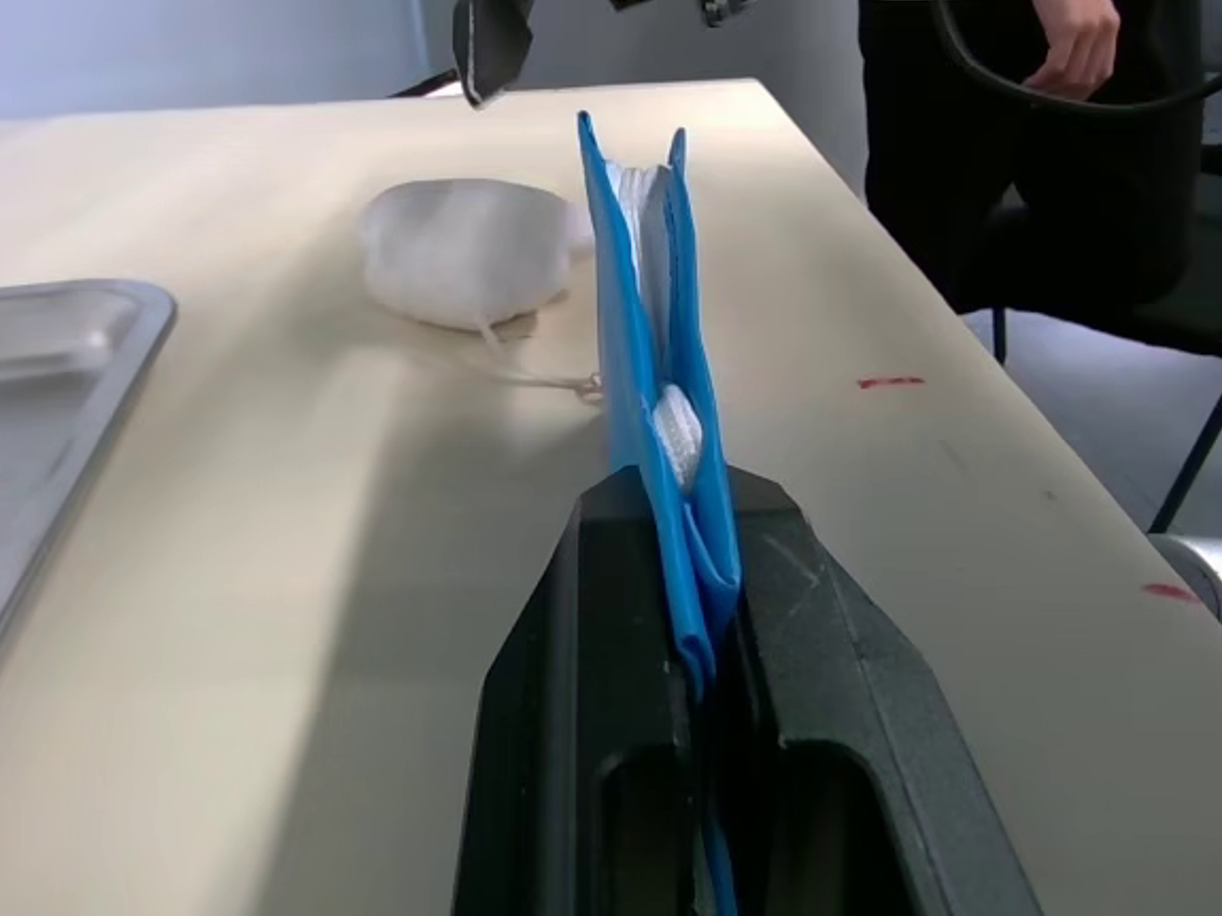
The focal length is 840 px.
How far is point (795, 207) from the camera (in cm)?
40.4
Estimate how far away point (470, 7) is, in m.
0.238
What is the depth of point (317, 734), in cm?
16.0
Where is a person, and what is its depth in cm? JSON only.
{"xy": [1072, 28], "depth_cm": 79.1}
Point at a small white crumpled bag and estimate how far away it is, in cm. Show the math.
Pixel: (464, 251)
Endpoints: (361, 212), (565, 285)
Size in the image = sqrt((565 - 361)**2 + (285 - 212)**2) = 217 px
Actual size ~ 8.0 cm
Depth = focal length * actual size / size in the image = 840 * 8.0 / 217 = 31.0 cm
